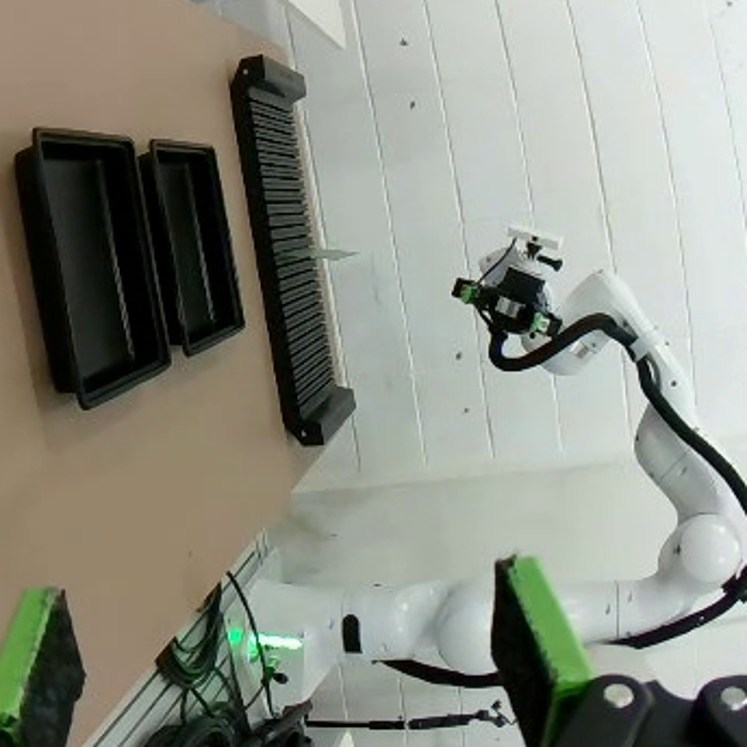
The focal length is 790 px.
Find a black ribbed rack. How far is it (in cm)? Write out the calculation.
Location: (315, 407)
Edge pixels: (262, 57), (322, 444)
Size in the image = sqrt((322 - 262)**2 + (444 - 57)**2) = 392 px
Real size ~ 47.7 cm
Depth = focal length * real size / size in the image = 790 * 47.7 / 392 = 96.1 cm
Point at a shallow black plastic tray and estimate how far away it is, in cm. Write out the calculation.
Location: (79, 179)
Edge pixels: (69, 130), (114, 393)
Size in the image = sqrt((114 - 69)**2 + (393 - 130)**2) = 267 px
Real size ~ 19.1 cm
Depth = focal length * real size / size in the image = 790 * 19.1 / 267 = 56.5 cm
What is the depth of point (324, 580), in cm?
225.2
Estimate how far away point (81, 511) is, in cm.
53.5
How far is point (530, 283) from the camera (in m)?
1.03
